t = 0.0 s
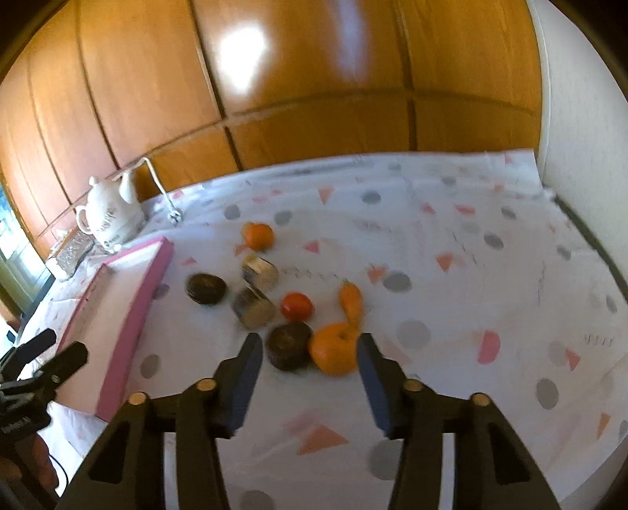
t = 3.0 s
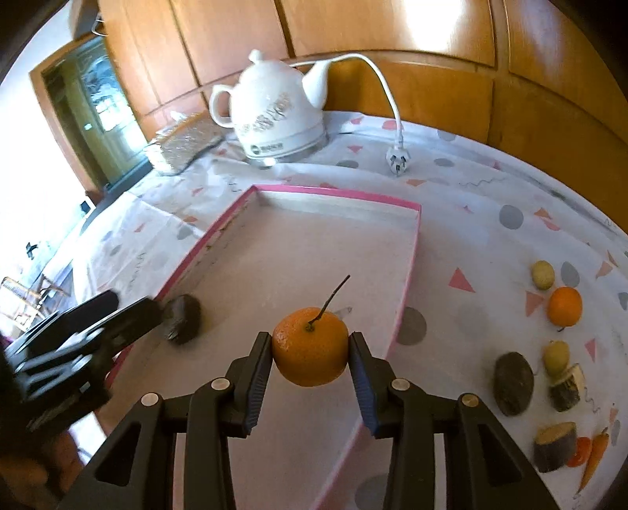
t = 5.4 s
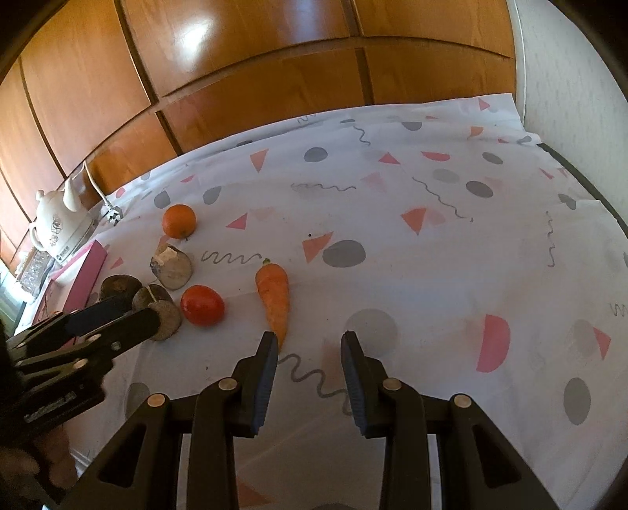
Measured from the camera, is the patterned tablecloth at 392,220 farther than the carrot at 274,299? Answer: yes
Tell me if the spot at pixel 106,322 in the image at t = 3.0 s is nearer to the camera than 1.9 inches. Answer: no
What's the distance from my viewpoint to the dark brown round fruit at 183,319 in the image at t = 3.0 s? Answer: 6.7 inches
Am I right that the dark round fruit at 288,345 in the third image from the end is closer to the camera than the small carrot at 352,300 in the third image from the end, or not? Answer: yes
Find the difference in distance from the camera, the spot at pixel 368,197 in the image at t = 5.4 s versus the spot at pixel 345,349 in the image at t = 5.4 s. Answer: 4.1 inches
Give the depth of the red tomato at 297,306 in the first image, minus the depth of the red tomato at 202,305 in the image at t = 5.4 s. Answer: 2.8 inches
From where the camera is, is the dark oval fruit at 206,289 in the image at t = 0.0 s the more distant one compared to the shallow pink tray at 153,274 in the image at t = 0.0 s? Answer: no
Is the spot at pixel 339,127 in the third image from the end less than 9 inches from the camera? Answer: no
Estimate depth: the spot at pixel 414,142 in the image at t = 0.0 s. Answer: 16.8 inches
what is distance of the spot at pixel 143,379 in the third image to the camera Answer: 5.2 inches
